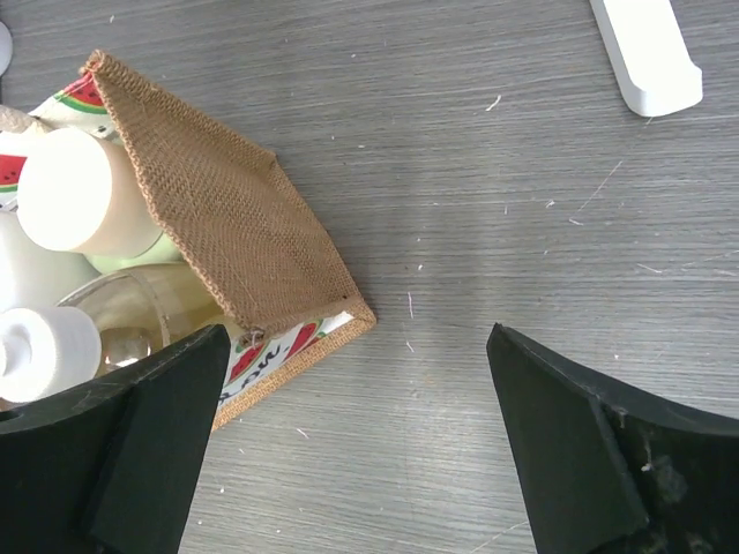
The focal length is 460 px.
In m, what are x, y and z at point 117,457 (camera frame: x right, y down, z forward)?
(-0.047, 0.034, 0.086)

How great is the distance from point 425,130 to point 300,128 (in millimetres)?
88

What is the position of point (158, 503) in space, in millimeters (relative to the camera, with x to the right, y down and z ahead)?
(-47, 51, 103)

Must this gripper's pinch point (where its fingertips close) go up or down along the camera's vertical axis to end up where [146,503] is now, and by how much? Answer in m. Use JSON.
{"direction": "down", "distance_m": 0.030}

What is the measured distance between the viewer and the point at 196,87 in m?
0.341

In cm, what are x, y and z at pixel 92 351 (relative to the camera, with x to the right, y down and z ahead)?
(-9.3, 2.4, 15.4)

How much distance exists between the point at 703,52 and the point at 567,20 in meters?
0.076

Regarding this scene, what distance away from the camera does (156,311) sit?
169 millimetres

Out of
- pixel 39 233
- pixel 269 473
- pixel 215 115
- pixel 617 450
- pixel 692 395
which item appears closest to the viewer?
pixel 617 450

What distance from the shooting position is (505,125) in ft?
0.917

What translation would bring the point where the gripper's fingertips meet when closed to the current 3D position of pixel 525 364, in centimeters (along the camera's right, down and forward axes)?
(4.4, 0.3, -3.2)

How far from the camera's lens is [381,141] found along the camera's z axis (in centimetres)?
30.0

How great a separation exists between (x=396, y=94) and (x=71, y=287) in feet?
0.727

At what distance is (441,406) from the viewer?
0.929ft

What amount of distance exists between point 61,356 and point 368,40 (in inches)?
10.51

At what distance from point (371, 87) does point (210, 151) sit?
13.2 cm

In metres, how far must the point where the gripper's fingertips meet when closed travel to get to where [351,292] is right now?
0.141

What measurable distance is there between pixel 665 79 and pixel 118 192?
270 mm

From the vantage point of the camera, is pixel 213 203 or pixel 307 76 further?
pixel 307 76

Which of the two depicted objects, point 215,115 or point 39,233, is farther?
point 215,115

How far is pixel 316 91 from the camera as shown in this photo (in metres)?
0.314

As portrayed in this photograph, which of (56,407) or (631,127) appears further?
(631,127)

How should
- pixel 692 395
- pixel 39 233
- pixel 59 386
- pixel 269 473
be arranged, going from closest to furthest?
pixel 59 386 → pixel 39 233 → pixel 692 395 → pixel 269 473

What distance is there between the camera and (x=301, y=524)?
11.99 inches

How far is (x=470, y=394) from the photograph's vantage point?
27.9 centimetres

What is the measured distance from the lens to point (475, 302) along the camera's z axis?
28.0cm

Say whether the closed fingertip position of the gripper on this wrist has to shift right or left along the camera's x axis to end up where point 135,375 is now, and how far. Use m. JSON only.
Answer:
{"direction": "left", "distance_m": 0.049}
